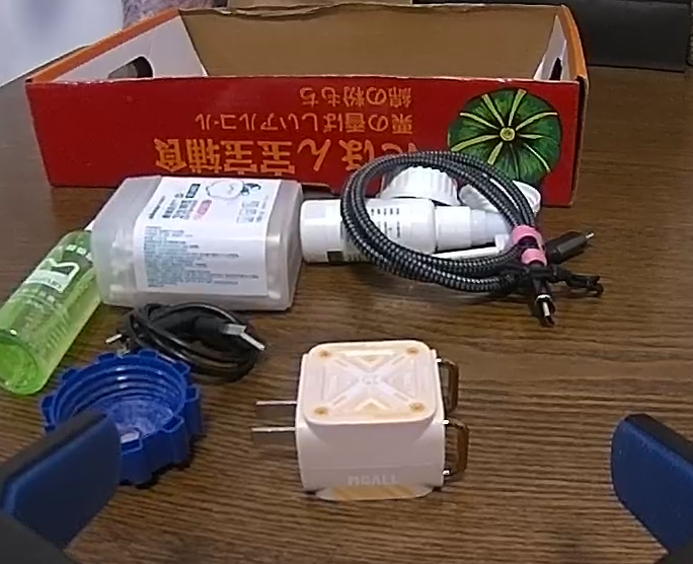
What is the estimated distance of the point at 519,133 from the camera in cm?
37.0

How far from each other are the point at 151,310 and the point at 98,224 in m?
0.045

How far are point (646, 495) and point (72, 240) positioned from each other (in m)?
0.267

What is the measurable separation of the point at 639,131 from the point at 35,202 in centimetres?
40.5

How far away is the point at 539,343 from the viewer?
0.944 ft

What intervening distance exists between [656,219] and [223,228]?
0.226 m

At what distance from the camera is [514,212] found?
0.334 m

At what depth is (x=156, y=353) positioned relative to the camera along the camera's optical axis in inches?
10.31

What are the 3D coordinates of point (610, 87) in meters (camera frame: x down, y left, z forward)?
(-0.159, -0.218, 0.583)

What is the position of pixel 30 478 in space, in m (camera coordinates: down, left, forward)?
(0.028, 0.045, 0.098)

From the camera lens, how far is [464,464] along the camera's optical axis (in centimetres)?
23.0

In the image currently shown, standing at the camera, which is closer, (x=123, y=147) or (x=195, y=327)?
(x=195, y=327)

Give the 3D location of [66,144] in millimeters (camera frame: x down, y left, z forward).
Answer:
(-83, 172, 435)

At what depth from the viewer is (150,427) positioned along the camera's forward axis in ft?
0.819

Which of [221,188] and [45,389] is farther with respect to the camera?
[221,188]

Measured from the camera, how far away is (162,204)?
312 millimetres

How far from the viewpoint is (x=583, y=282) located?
0.999 ft

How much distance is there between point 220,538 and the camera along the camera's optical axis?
21.3 cm

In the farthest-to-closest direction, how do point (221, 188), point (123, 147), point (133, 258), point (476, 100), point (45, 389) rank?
1. point (123, 147)
2. point (476, 100)
3. point (221, 188)
4. point (133, 258)
5. point (45, 389)

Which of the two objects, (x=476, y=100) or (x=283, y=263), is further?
(x=476, y=100)

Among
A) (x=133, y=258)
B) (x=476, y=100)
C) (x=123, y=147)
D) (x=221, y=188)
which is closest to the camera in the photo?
(x=133, y=258)

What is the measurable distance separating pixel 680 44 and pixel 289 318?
0.502m

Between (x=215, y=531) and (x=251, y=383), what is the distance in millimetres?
71
